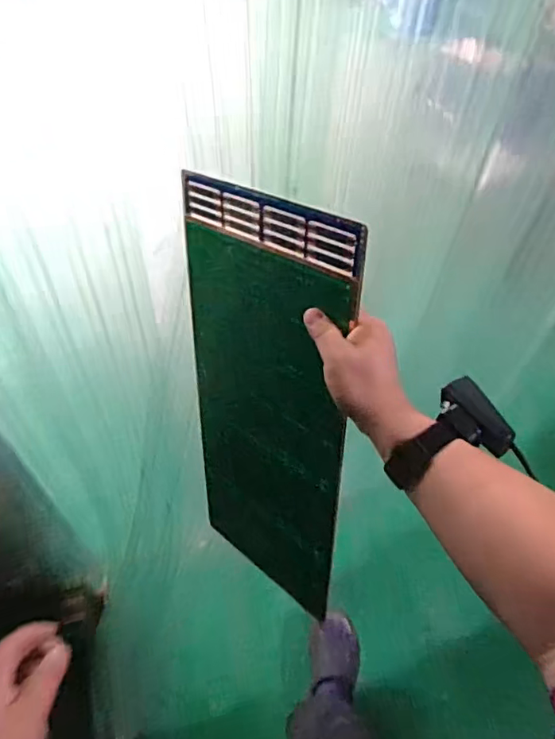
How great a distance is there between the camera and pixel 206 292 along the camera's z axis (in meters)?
0.632

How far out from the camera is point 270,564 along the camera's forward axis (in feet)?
2.548

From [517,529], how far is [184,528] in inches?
26.52

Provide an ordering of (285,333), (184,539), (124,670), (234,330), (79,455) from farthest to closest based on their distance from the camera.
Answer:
(124,670) > (184,539) > (79,455) > (234,330) > (285,333)

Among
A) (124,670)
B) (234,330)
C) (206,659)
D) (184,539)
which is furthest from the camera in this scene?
(206,659)

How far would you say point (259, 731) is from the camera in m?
1.215

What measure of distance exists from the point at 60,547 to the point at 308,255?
0.778m

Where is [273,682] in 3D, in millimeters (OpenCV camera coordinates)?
(-8, 715, 1236)

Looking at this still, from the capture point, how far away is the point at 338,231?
1.499 ft

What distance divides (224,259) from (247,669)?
41.26 inches

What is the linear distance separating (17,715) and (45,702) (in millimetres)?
21

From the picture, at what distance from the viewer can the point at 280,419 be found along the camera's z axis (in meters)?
0.632

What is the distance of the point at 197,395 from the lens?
73.3 centimetres

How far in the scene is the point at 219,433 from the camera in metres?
0.733

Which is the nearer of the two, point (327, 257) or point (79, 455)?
point (327, 257)

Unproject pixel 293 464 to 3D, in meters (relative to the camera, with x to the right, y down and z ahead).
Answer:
(0.018, 0.113, 0.646)

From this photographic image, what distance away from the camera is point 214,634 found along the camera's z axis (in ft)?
4.123

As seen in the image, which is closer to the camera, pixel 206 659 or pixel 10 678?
pixel 10 678

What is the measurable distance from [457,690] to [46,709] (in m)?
1.105

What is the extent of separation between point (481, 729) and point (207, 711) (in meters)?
0.608

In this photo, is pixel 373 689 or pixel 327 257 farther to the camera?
pixel 373 689

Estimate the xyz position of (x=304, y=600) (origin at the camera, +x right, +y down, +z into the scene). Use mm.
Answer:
(37, 317, 745)

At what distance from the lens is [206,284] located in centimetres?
62.4
